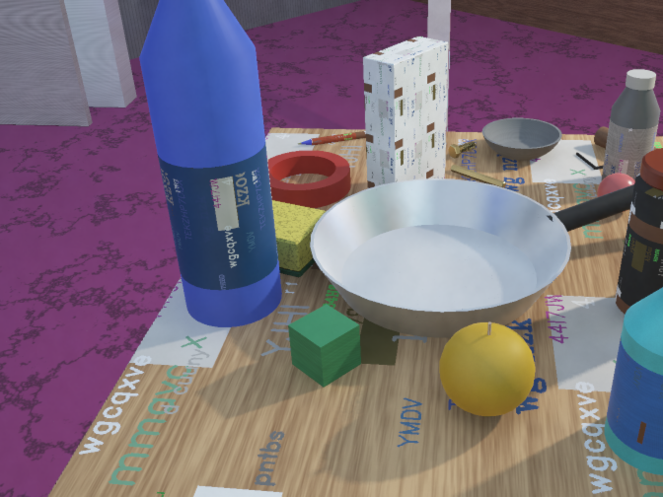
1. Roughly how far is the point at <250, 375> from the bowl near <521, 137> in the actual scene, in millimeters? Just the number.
536
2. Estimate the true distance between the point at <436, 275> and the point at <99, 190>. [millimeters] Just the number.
1933
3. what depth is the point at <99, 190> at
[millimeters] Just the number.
2452
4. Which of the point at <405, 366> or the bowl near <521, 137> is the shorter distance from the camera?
point at <405, 366>
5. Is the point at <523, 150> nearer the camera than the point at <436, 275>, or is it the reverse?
point at <436, 275>
